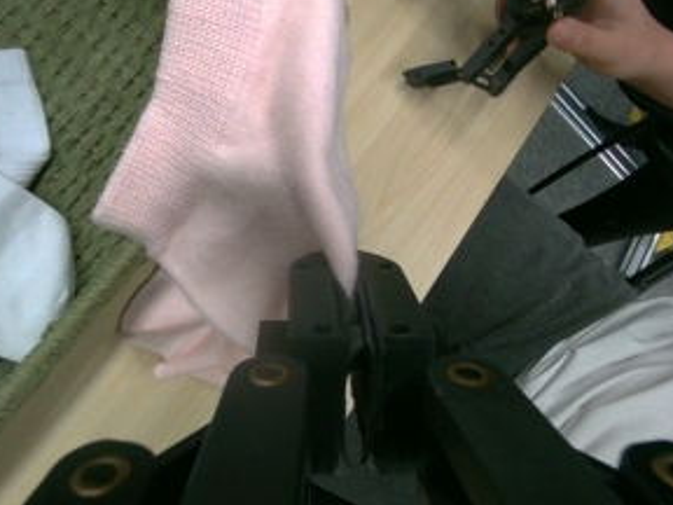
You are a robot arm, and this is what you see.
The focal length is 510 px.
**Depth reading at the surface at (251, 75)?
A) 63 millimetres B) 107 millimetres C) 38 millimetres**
B

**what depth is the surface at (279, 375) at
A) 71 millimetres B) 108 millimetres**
A

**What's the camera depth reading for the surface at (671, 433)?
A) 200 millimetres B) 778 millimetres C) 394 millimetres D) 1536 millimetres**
C

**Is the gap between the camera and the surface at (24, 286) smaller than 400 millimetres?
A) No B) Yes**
B

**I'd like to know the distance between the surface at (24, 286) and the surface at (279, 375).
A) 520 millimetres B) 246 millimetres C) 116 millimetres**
B

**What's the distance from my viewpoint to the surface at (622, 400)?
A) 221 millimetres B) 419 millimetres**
B

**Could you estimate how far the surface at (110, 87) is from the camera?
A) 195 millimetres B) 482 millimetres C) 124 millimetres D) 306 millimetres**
D

